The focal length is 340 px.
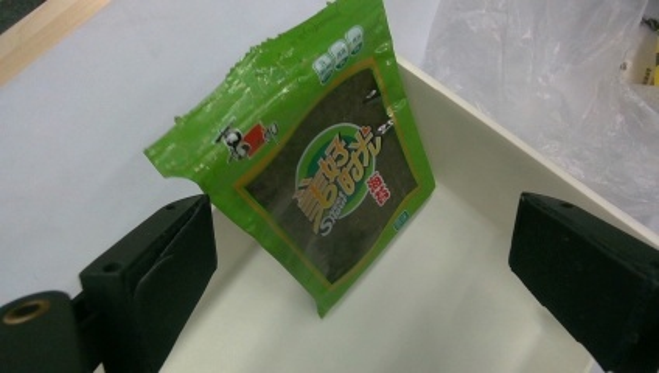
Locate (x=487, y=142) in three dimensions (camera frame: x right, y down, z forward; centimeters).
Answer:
(8.4, -2.4, 18.0)

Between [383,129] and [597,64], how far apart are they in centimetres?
21.5

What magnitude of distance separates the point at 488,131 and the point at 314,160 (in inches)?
3.59

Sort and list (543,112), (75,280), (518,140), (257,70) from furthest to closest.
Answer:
(543,112), (75,280), (518,140), (257,70)

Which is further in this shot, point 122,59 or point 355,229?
point 122,59

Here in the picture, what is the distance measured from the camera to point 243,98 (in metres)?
0.127

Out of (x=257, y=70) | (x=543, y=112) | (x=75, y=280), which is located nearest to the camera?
(x=257, y=70)

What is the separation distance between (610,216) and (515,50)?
170 millimetres

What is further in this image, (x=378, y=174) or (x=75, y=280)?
(x=75, y=280)

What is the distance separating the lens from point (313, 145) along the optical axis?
151 millimetres

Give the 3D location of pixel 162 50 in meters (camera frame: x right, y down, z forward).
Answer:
(-0.131, -0.106, 0.262)

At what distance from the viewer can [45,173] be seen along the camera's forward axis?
23.5 cm

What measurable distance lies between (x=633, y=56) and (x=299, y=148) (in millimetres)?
282

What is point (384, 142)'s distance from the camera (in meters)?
0.181

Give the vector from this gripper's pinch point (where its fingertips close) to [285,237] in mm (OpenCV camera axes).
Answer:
(-31, 16, 47)

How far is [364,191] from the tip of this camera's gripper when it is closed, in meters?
0.072

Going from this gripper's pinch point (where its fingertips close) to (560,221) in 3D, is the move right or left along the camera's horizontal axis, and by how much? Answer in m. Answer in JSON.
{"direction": "right", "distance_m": 0.042}

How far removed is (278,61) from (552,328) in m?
0.224

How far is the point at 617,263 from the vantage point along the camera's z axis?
0.204ft

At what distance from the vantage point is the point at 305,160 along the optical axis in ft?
0.497

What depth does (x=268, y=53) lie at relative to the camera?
0.134 meters

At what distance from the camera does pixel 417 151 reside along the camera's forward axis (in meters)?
0.202

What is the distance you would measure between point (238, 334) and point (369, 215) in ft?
0.371

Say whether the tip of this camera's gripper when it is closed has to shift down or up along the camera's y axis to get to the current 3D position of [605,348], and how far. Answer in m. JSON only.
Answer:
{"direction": "down", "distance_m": 0.024}

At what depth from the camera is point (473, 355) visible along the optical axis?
21.4cm

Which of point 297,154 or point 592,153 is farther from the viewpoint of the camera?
point 592,153

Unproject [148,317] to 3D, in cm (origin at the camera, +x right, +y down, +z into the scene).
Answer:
(-3.4, 2.5, 6.3)
